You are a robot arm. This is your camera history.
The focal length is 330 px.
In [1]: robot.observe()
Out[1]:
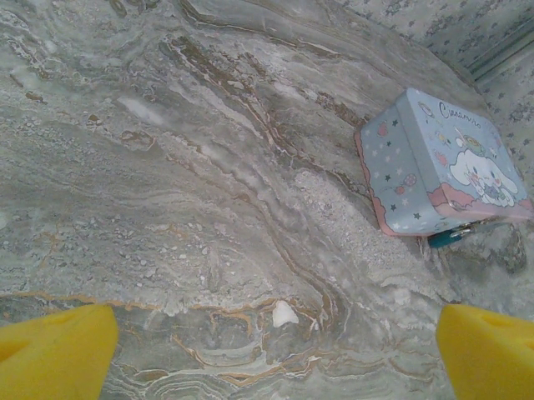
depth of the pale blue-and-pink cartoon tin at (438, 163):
11 in.
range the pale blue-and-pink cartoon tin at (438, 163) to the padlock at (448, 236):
4 in.
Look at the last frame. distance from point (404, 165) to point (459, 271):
6 in.
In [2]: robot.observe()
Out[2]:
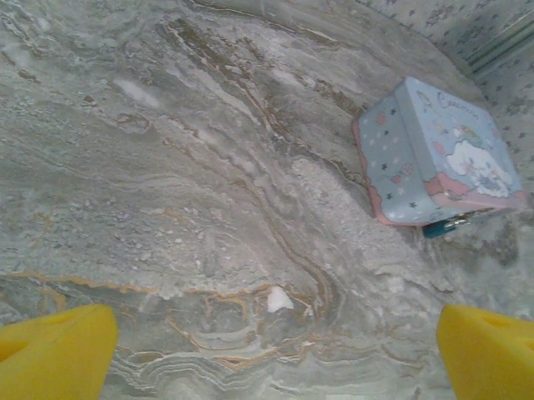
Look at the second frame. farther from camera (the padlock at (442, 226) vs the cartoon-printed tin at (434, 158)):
The padlock.
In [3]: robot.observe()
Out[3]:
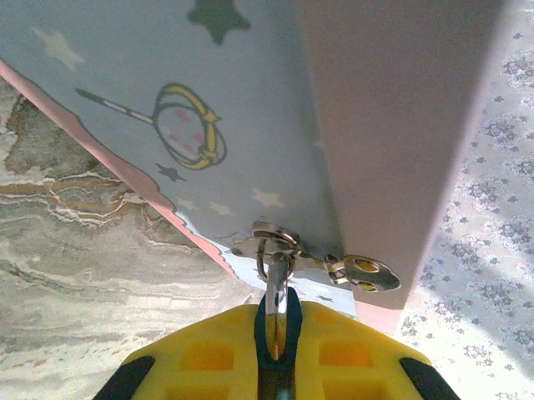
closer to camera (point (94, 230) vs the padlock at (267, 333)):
The padlock at (267, 333).
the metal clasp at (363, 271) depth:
3 in.
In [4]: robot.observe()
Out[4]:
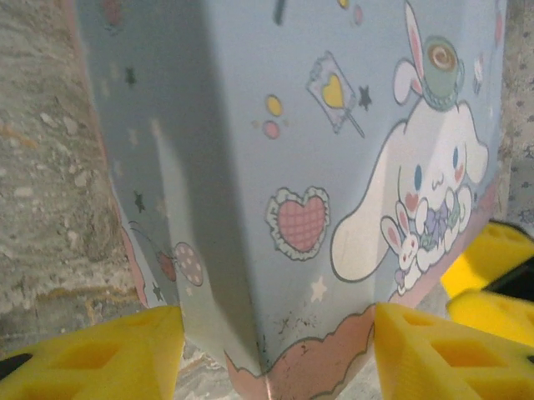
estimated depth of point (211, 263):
3 in.
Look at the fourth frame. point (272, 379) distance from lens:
3 in.
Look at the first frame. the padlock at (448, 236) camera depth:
13 in.
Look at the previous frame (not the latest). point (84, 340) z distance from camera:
4 in.
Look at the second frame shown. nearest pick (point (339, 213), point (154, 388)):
Point (154, 388).
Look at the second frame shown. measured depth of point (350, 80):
16 in.
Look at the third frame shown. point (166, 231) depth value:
5 in.
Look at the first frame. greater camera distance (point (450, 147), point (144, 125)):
Point (450, 147).
